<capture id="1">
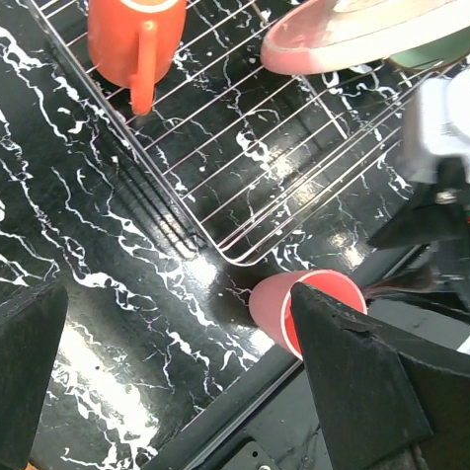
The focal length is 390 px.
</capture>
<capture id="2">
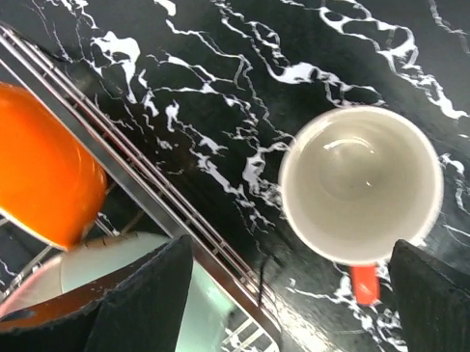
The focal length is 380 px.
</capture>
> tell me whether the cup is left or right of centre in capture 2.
right
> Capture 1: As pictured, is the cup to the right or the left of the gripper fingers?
left
